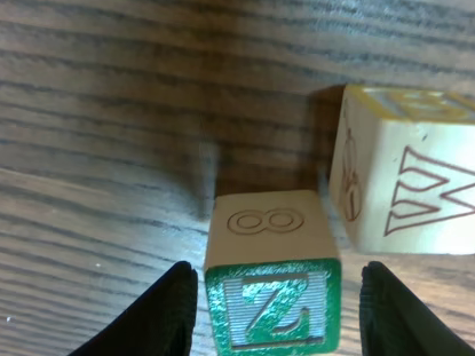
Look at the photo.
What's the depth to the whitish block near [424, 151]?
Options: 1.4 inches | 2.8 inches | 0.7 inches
2.8 inches

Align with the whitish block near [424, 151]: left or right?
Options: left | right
right

